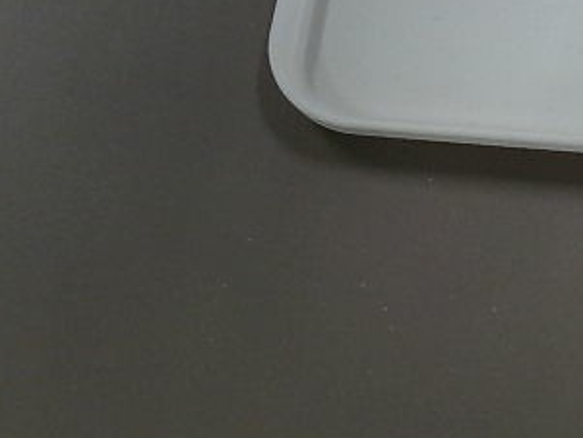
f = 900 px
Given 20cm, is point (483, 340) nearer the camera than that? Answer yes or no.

No.

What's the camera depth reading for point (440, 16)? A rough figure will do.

From the lens, point (440, 16) is about 32cm away.

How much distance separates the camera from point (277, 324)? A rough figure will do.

The camera is separated from point (277, 324) by 29cm.

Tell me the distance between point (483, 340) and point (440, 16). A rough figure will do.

The actual distance between point (483, 340) and point (440, 16) is close to 12cm.

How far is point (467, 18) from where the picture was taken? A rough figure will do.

The estimated depth of point (467, 18) from the camera is 32cm.

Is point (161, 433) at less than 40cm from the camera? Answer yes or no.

Yes.

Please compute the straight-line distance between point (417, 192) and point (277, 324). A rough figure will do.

In the real scene, point (417, 192) and point (277, 324) are separated by 6cm, point to point.

